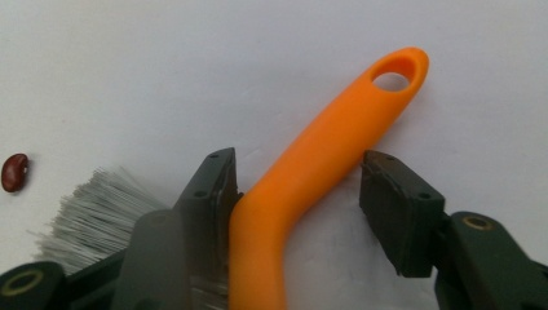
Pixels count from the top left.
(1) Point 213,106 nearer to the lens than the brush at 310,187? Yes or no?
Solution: No
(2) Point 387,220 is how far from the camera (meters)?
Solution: Looks like 0.075 m.
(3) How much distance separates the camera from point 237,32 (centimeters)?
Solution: The camera is 15.3 cm from point 237,32.
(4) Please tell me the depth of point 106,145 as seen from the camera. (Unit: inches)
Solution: That's 4.7 in.
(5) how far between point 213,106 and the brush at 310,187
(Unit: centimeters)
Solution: That's roughly 6.0 cm.
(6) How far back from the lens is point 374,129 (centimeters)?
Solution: Approximately 10.7 cm.
